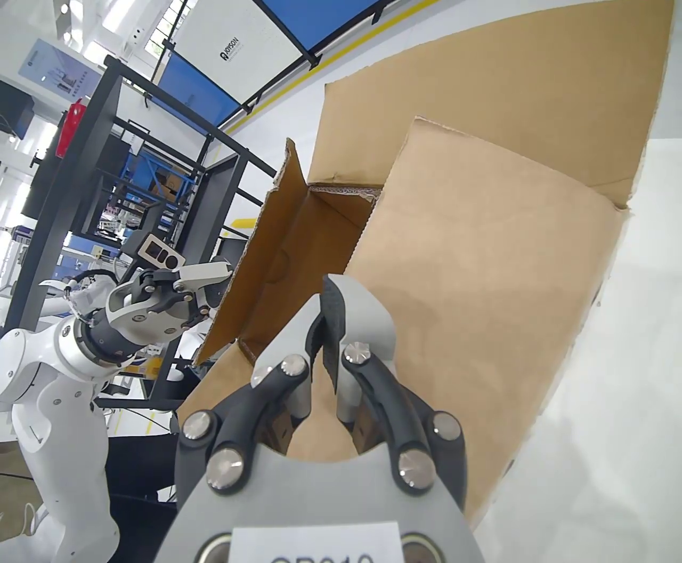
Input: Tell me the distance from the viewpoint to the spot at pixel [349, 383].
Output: 0.08 meters
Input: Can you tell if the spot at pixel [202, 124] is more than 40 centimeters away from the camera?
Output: yes
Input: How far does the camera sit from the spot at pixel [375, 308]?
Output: 0.10 meters
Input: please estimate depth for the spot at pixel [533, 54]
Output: 0.16 meters
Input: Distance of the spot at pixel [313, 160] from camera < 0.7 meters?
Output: yes
